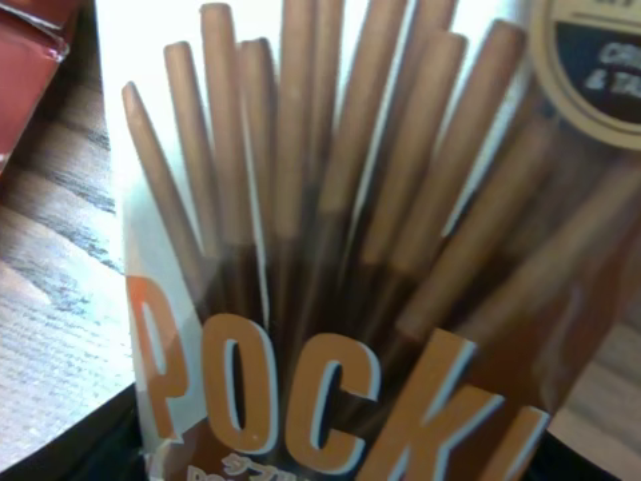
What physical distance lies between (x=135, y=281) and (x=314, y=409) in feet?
0.109

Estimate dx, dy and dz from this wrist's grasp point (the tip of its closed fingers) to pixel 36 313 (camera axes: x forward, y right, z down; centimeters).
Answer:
(0.9, -6.6, -1.6)

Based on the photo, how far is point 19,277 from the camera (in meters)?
0.101

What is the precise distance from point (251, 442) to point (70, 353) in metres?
0.067

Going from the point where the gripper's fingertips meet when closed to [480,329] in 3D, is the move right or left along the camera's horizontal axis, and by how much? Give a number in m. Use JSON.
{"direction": "right", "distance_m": 0.025}

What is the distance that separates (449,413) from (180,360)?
0.134ft

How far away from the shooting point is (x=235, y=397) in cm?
6.7

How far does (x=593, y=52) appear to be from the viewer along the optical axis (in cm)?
4.7

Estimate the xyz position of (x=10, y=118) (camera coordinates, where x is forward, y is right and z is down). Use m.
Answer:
(0.066, -0.049, -0.019)

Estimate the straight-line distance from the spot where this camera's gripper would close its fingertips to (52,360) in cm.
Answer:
6.8

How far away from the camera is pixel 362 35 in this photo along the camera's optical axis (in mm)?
49

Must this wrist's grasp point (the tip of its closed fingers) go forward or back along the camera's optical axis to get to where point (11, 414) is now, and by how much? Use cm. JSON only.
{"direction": "forward", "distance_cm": 2.6}

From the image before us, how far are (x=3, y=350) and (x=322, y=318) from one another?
10.0 cm

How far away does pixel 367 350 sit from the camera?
0.060 metres

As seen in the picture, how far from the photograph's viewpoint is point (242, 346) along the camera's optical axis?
0.064 m

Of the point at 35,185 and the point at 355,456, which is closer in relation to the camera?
the point at 355,456

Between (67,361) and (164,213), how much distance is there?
2.99 inches

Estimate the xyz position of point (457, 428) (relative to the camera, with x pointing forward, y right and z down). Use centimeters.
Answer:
(6.2, 1.9, 2.6)

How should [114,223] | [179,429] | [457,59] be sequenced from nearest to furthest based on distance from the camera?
[457,59] < [179,429] < [114,223]

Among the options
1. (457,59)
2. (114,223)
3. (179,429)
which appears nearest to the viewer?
(457,59)

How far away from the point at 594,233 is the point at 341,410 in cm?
4.1

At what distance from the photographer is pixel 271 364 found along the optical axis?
0.064 m

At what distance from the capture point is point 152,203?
6.0 centimetres

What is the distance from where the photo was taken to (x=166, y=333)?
0.218 feet

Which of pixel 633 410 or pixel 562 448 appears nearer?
pixel 562 448

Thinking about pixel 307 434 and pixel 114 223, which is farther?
pixel 114 223

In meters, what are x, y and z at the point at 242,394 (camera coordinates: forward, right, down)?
(0.067, -0.012, 0.024)
